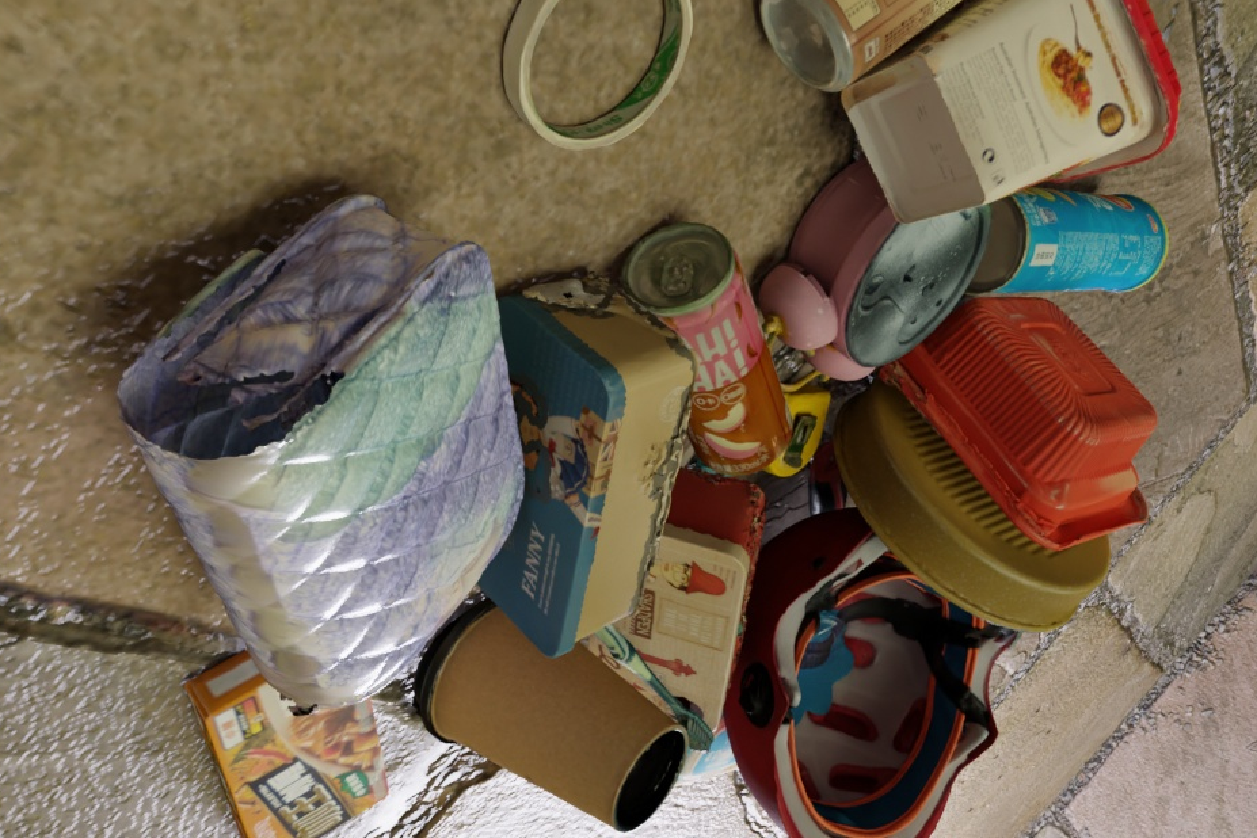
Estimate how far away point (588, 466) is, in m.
0.559
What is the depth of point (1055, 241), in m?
0.792
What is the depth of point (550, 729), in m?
0.622
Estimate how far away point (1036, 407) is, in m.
0.753
